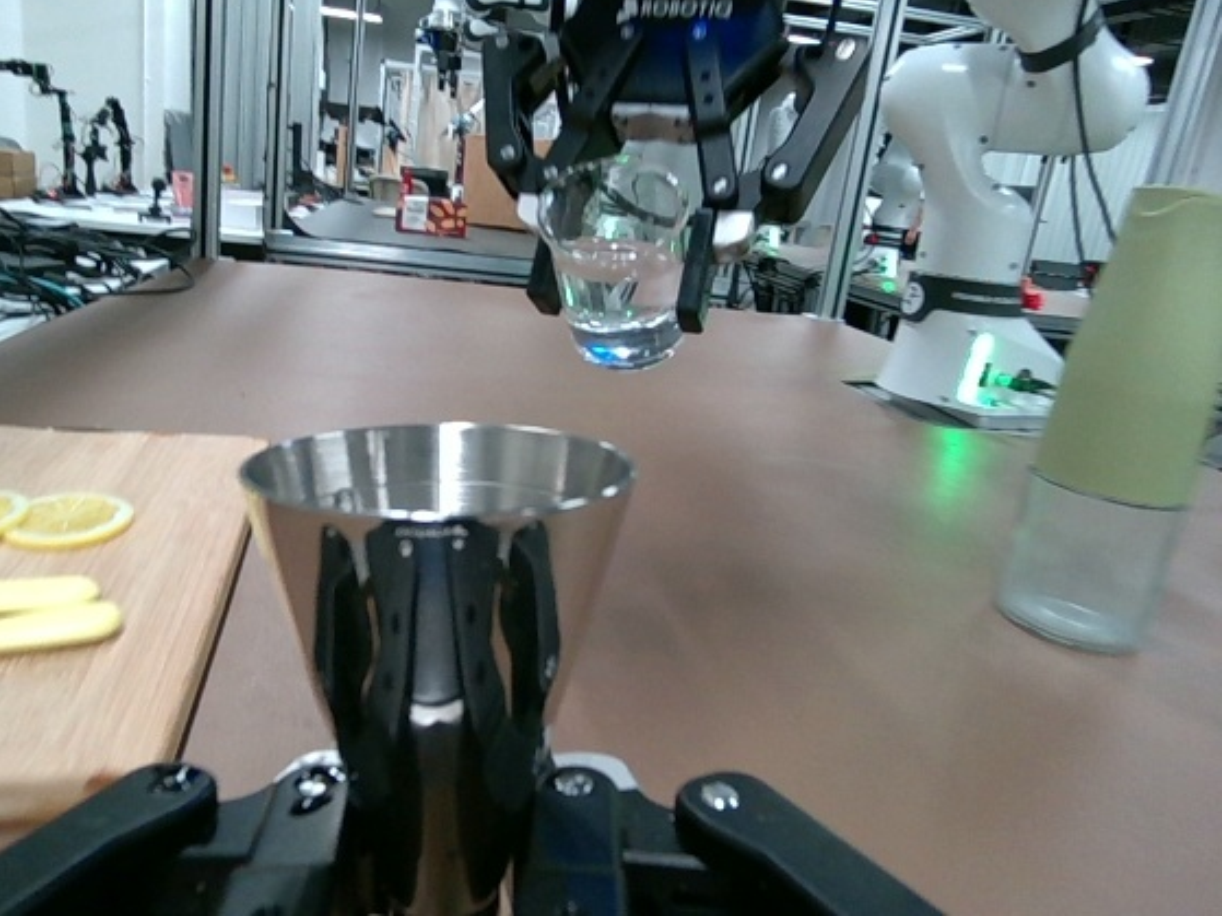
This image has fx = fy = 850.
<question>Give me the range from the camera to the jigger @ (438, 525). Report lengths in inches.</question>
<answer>3.5</answer>
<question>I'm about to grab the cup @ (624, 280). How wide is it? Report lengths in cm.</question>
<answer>4.6</answer>
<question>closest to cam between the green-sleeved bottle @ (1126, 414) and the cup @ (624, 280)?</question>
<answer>cup</answer>
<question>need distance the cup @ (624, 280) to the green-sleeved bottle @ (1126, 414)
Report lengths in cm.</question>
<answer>28.3</answer>
